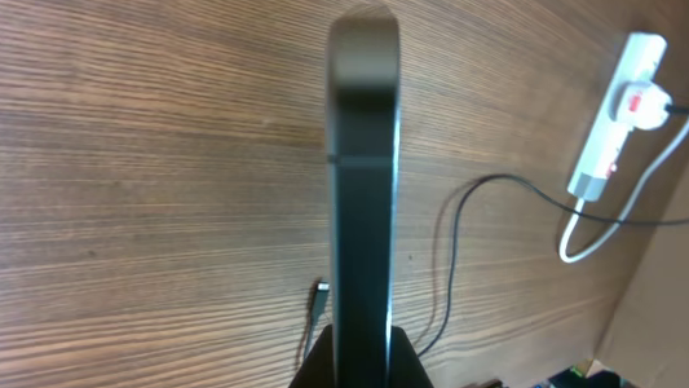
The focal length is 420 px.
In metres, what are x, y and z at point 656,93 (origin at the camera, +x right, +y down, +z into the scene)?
(0.349, -0.112, 0.449)

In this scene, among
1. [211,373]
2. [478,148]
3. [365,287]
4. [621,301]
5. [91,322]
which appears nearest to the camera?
[365,287]

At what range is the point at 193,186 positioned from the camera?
0.264m

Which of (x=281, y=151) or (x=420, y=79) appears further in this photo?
(x=420, y=79)

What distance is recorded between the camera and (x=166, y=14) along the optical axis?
224 millimetres

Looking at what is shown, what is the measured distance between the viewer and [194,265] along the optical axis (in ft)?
0.932

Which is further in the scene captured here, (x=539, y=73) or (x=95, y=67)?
(x=539, y=73)

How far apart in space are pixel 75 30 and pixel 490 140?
33.6 centimetres

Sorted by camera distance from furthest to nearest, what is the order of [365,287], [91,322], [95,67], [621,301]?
[621,301] → [91,322] → [95,67] → [365,287]

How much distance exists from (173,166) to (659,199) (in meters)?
0.820

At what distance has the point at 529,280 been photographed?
0.559 m

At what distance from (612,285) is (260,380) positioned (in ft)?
2.286

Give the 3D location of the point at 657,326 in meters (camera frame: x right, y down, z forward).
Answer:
(0.603, 0.255, 0.765)

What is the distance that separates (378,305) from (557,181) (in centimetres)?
51.4

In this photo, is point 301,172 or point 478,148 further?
point 478,148

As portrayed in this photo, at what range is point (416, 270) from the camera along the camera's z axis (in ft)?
1.364

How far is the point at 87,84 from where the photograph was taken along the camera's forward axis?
217mm

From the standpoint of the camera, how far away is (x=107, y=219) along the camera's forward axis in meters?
0.245

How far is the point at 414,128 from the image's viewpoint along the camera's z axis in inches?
13.56

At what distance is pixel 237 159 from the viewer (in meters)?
0.273

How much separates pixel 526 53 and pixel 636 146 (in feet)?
1.108

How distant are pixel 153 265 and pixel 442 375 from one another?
1.318 ft

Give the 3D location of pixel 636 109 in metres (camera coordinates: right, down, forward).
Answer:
(0.333, -0.097, 0.458)
